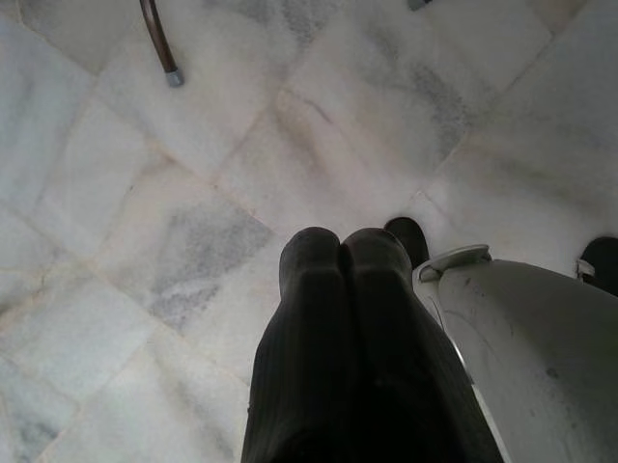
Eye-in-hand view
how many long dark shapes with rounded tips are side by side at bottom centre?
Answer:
two of them
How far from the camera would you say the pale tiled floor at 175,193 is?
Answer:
646 millimeters
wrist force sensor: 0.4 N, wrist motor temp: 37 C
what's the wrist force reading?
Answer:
0.4 N
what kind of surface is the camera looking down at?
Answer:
It's a pale, marble-look tiled floor with grey patches.
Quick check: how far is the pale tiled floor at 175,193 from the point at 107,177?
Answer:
124 millimeters
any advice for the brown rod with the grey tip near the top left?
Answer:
Steer around it rather than pulling on it, since it looks like part of something bigger out of frame.
